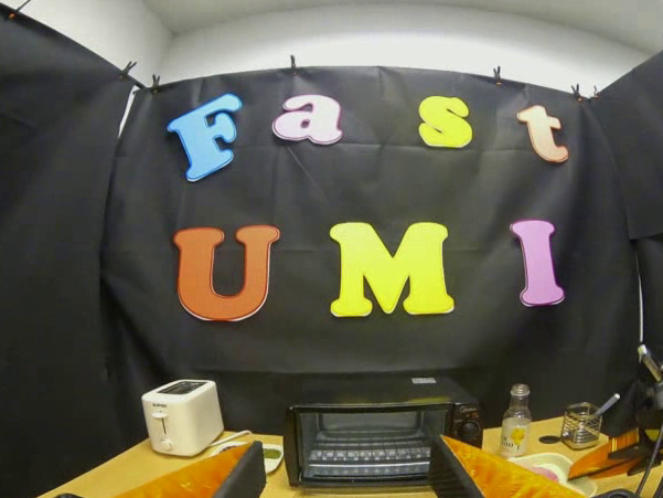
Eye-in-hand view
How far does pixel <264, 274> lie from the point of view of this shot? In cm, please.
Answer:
91.8cm
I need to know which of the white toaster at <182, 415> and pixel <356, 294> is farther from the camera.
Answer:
pixel <356, 294>
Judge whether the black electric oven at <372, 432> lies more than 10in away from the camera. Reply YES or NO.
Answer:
YES
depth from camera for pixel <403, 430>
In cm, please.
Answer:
63.8cm
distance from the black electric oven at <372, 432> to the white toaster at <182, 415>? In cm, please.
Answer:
39.6cm
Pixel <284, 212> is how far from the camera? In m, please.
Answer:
0.968m
